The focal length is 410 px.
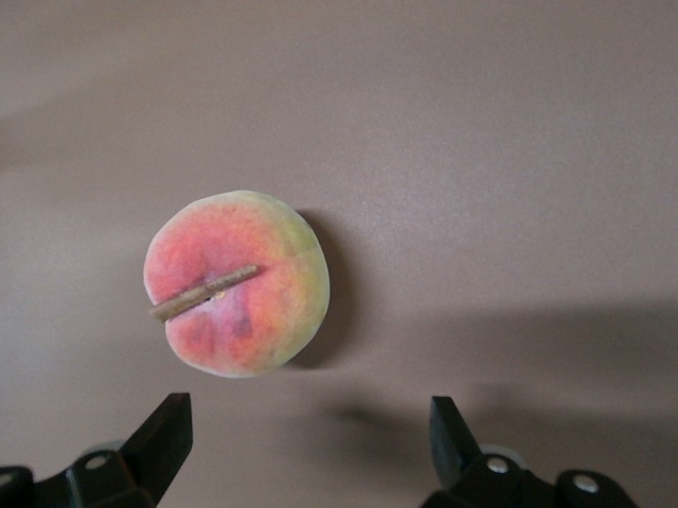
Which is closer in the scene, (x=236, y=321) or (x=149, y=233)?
(x=236, y=321)

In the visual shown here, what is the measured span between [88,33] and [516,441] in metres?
0.360

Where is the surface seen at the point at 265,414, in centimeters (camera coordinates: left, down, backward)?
(4.2, 8.6, -22.2)

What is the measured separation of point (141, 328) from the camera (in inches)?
9.99

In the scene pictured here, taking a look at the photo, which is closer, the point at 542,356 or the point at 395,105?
the point at 542,356

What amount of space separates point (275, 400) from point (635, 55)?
0.231 m

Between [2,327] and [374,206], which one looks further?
[2,327]

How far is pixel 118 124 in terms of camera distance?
267 mm

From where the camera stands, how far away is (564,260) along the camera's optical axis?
0.175 metres

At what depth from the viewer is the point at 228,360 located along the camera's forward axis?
16.2cm

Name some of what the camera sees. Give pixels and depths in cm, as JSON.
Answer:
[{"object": "peach", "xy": [238, 284], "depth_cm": 15.7}]

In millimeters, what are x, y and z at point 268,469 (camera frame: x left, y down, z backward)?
(40, 116, -221)

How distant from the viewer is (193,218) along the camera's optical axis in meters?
0.162

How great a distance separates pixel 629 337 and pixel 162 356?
9.53 inches

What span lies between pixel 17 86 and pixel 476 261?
1.152 feet

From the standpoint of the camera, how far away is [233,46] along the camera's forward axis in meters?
0.238

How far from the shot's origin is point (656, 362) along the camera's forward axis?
0.533 ft

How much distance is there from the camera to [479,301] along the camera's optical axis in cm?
18.7
